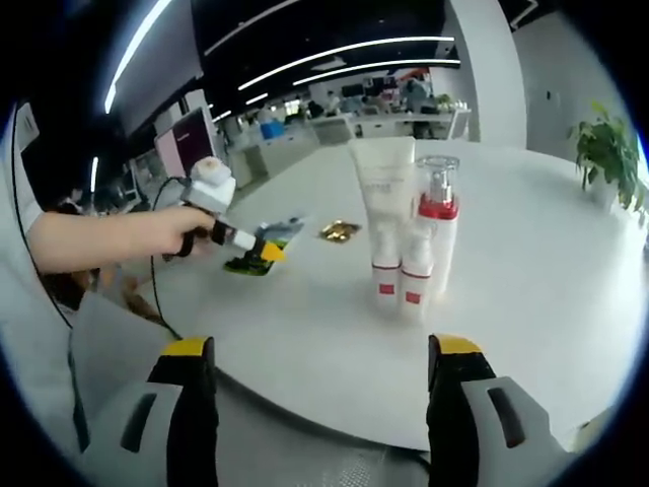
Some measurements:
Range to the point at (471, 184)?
Around 45.0 centimeters.
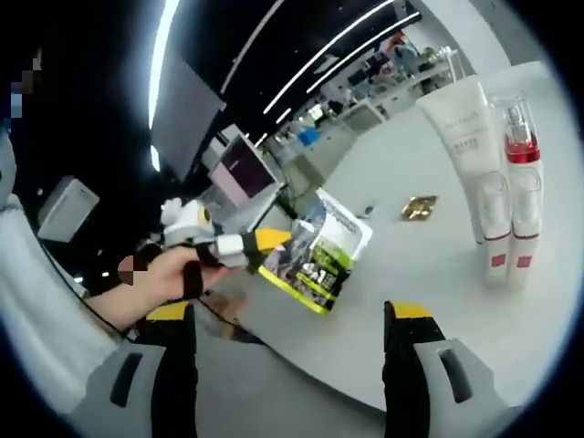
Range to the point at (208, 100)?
Around 46.2 centimeters.
